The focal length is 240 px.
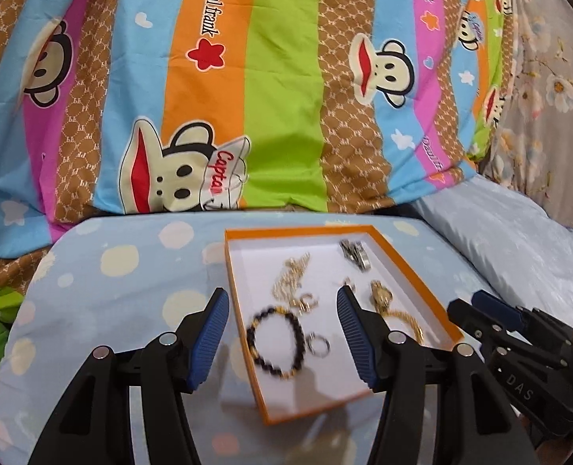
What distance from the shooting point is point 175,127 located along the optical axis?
0.311m

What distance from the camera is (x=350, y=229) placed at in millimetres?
326

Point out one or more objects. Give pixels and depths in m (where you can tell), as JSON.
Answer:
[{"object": "bead bracelet", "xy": [276, 344]}, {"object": "pale blue dotted cushion", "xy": [123, 287], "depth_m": 0.207}]

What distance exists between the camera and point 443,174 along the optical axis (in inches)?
20.37

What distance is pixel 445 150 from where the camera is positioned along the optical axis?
0.536 m

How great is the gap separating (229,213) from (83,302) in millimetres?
234

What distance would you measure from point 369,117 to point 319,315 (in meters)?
0.417

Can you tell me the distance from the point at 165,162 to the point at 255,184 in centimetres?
15.0

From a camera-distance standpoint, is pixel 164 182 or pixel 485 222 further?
pixel 485 222

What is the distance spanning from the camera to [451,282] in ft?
0.968

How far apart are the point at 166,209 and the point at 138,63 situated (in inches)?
9.49

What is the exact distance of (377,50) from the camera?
42.1 cm

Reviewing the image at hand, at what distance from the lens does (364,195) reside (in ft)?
1.447

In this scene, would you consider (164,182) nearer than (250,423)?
No

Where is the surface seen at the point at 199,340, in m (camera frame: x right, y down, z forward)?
(-0.031, 0.039, 0.077)

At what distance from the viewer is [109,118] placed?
0.913ft

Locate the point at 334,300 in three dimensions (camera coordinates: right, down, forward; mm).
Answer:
(51, 73, 248)

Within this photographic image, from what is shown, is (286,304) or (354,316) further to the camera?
(286,304)
